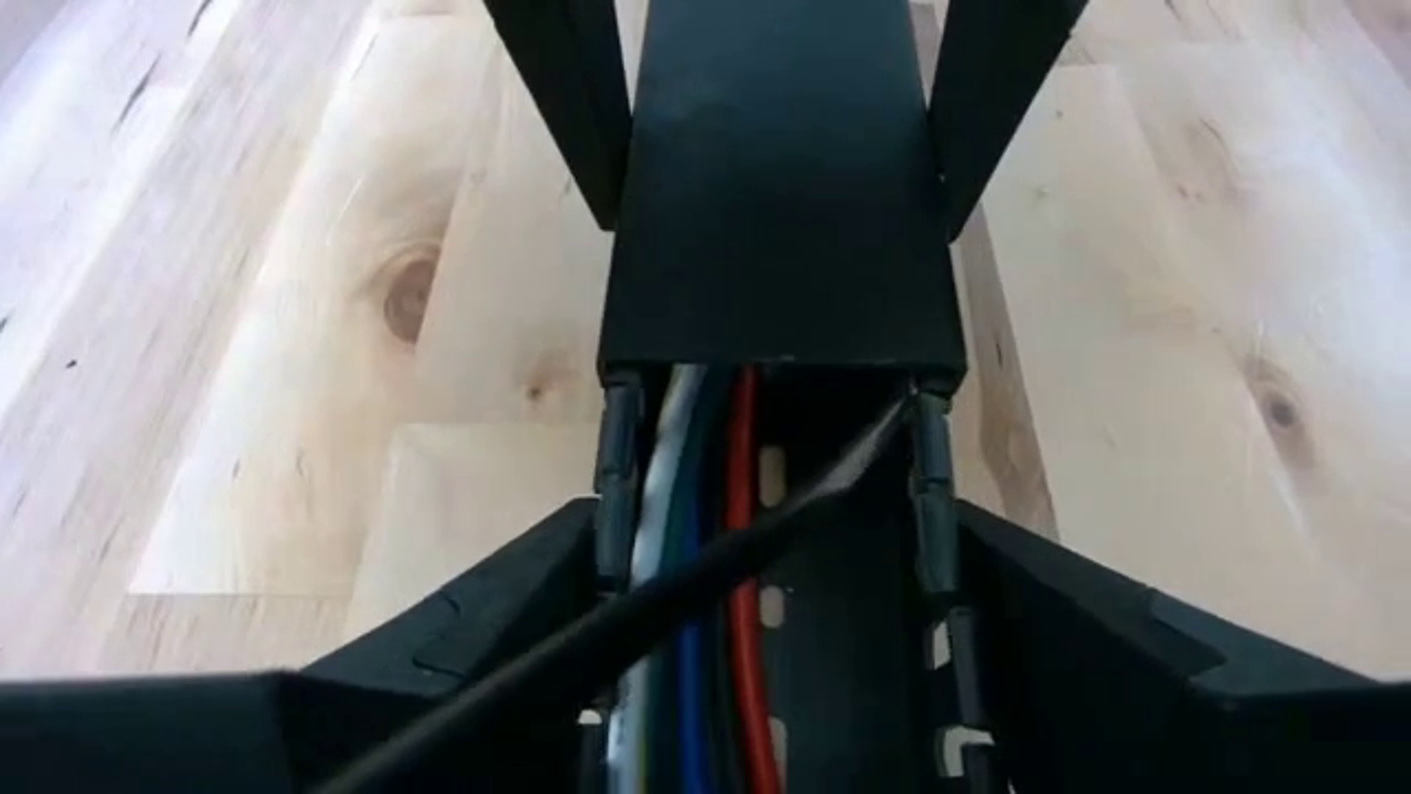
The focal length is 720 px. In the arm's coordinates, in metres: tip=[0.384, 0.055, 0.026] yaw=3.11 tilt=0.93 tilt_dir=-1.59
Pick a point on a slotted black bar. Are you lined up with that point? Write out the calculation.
Slotted black bar: pixel (849, 640)
Where the gripper would land if it went straight down: (773, 558)
Offset right in the image ≈ 0.012 m
Offset up in the image ≈ -0.013 m
Image right, in the arm's axes = (cos(yaw), sin(yaw)) = (cos(3.11), sin(3.11)) = (-1.000, 0.032)
Image up, in the arm's axes = (-sin(yaw), cos(yaw)) = (-0.032, -1.000)
Move = offset right × image right + offset up × image up = 0.012 × (-1.000, 0.032) + (-0.013) × (-0.032, -1.000) = (-0.012, 0.013) m
New position = tip + move = (0.384, 0.055) + (-0.012, 0.013) = (0.372, 0.068) m
Distance to move = √((-0.012)² + 0.013²) = 0.018 m
Lined up (within 0.02 m)? 0.018 < 0.02, so yes
